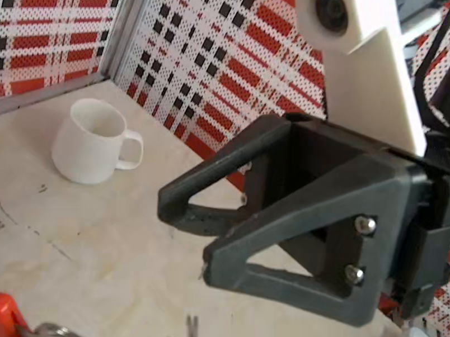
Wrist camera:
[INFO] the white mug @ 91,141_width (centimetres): 11.7
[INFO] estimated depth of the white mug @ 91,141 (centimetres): 50.3
